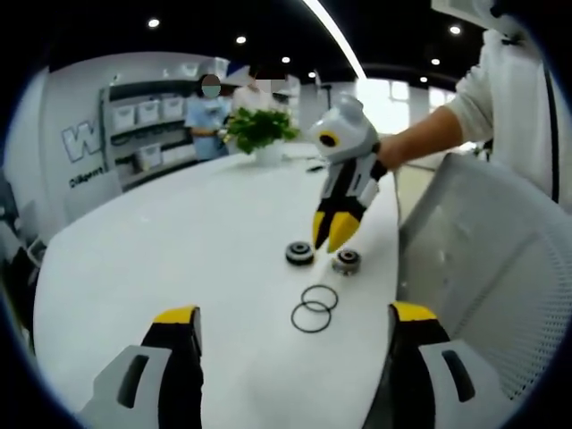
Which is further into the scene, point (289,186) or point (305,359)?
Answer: point (289,186)
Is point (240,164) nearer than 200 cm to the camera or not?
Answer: yep
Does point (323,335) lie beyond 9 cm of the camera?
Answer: yep
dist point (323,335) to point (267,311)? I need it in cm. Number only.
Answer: 6.9
